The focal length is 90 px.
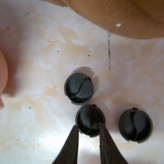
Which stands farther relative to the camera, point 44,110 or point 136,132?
point 44,110

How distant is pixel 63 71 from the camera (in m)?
0.125

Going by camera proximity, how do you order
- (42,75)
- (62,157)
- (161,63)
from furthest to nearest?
(42,75)
(161,63)
(62,157)

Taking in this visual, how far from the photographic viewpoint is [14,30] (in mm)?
138

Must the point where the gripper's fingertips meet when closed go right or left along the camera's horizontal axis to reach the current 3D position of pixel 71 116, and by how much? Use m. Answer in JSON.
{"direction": "left", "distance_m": 0.021}

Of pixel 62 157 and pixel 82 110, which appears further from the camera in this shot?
pixel 82 110

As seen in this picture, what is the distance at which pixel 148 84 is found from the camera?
0.346 ft

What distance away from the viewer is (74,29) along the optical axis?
0.121m

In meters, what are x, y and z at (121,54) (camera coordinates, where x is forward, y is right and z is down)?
(0.111, 0.050, -0.032)

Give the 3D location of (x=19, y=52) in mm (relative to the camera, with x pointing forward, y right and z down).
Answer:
(136, -88, -40)

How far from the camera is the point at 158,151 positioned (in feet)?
0.343

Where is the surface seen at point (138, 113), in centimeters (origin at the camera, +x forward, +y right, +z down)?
(10.2, 6.5, 3.4)

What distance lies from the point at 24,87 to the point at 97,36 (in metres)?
0.121

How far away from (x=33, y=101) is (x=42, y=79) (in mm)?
32

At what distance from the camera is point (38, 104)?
133mm

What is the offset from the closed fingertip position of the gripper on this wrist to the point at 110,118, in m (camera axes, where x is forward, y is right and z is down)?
(0.019, 0.029, -0.006)

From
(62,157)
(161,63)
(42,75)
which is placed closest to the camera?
(62,157)

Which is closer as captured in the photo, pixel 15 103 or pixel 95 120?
pixel 95 120

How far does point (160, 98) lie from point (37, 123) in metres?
0.163

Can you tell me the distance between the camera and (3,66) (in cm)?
11.2

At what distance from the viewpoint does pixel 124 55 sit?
0.110 metres

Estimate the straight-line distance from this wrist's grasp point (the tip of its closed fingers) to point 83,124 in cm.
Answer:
2.1

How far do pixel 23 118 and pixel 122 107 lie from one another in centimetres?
13.8

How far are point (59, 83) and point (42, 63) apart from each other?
0.036 metres

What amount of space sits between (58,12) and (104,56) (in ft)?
0.272

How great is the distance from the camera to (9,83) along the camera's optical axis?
14.0cm

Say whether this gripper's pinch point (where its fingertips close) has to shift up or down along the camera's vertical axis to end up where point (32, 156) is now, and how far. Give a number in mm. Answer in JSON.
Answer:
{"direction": "down", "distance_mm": 49}
